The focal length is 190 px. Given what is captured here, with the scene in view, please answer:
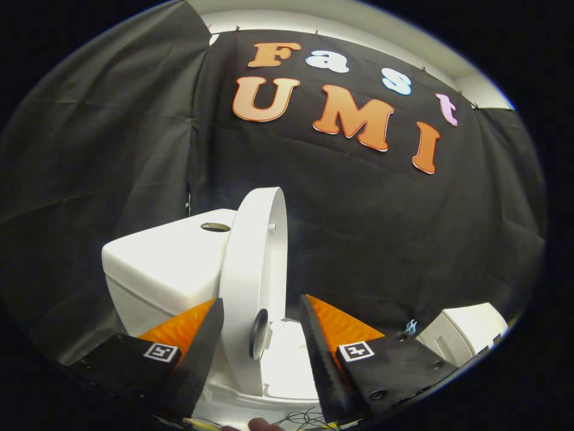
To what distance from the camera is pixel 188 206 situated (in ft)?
3.566

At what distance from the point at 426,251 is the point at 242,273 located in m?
1.254

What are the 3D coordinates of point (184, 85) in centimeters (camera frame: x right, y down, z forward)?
(-57.1, -90.0, 75.7)

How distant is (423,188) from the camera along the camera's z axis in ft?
2.984

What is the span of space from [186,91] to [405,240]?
65.18 inches

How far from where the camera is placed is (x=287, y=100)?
3.009 ft

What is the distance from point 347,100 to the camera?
34.17 inches

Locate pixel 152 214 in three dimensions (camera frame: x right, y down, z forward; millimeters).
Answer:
(-721, -9, 854)

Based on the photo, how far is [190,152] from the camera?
3.305 feet

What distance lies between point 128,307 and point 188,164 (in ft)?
3.532

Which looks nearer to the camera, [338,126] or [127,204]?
[127,204]

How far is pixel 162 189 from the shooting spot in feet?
2.911

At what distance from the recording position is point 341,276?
108.9cm

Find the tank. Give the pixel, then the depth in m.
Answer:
[163, 269], 0.150 m

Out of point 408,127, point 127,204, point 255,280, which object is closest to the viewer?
point 255,280

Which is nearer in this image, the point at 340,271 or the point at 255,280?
the point at 255,280

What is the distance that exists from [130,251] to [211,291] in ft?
0.349

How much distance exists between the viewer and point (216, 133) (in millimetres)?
1028
